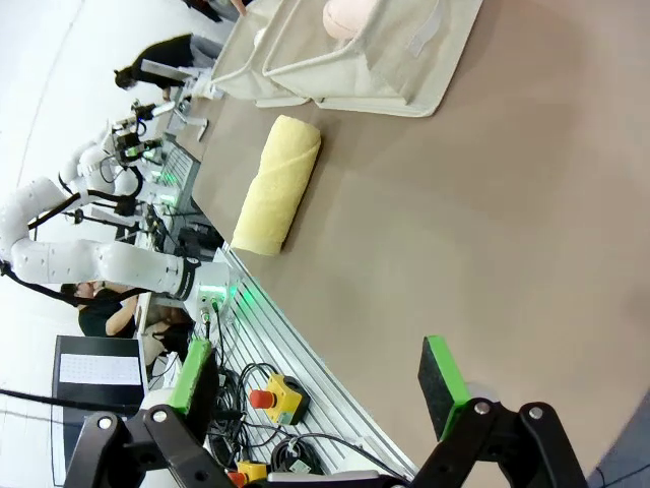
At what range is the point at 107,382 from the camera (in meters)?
1.037

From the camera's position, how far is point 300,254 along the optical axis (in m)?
0.540

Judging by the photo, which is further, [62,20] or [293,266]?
[62,20]

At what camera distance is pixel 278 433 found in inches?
28.76

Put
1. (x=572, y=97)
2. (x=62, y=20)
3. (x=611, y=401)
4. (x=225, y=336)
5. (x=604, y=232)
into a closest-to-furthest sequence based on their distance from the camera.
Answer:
1. (x=611, y=401)
2. (x=604, y=232)
3. (x=572, y=97)
4. (x=225, y=336)
5. (x=62, y=20)

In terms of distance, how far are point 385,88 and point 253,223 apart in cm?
27.9

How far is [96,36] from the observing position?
359.0 centimetres

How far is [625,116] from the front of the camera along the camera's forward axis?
214 mm

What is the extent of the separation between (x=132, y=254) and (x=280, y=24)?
663 millimetres

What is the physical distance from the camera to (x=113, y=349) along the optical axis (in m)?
1.183

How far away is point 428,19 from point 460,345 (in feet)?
1.092

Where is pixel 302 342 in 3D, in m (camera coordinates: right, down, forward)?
(-0.048, 0.184, 0.730)

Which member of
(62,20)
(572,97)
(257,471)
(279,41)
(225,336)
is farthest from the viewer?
(62,20)

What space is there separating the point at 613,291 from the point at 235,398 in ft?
2.948

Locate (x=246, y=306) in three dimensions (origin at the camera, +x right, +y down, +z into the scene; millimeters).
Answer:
(-211, 147, 954)

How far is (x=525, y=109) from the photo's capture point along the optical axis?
0.966 feet

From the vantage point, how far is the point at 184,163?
7.058 feet

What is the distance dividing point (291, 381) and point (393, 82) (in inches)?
22.97

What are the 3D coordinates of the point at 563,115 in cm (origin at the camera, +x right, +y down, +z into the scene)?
(20.9, -12.0, 26.3)

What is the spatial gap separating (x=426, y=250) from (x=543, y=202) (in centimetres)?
12.9

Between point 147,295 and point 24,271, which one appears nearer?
point 24,271

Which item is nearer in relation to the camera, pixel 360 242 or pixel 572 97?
pixel 572 97

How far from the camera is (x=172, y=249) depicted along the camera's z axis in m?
1.974
